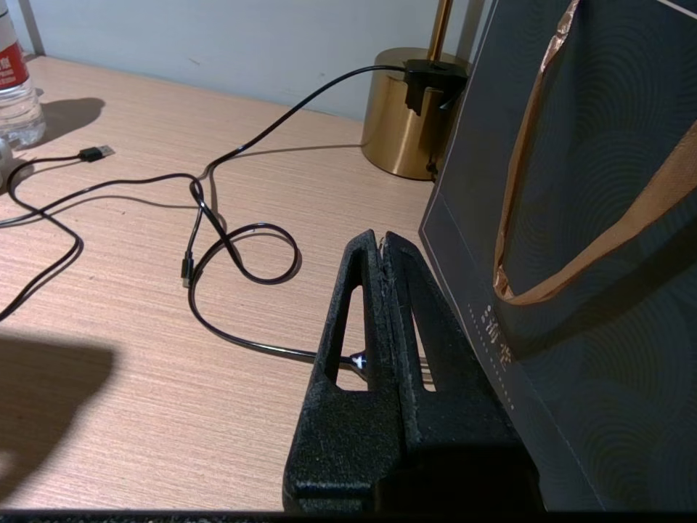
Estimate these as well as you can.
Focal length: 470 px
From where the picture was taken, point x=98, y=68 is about 59.7 centimetres away.
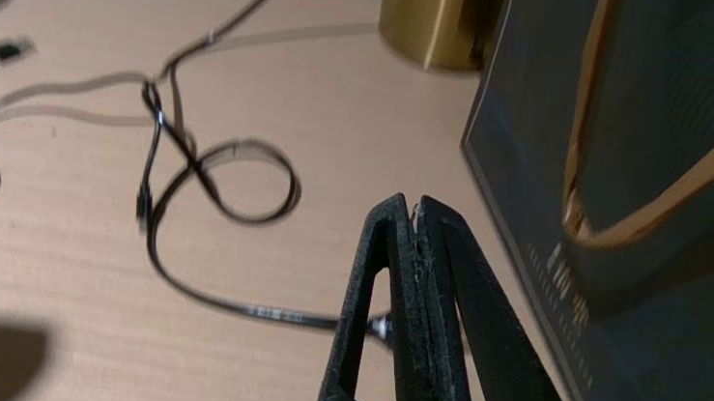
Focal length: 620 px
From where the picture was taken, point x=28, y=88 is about 43.2 centimetres away.
